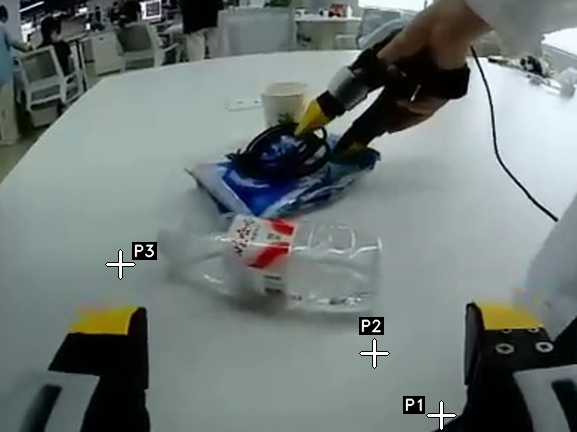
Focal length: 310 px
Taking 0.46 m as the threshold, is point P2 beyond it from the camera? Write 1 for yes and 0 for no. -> 0
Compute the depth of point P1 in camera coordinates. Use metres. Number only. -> 0.153
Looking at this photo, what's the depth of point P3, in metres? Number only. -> 0.264
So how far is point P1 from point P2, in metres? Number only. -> 0.068
